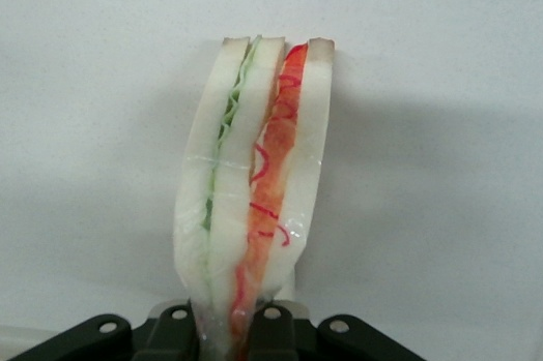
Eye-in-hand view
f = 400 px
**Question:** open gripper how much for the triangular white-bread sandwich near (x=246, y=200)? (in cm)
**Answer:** 4.5cm

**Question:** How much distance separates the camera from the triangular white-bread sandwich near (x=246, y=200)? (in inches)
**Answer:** 5.1in

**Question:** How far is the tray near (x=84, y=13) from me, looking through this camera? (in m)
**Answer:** 0.186m

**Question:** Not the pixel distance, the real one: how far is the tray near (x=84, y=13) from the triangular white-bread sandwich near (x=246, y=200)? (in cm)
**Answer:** 12.5cm

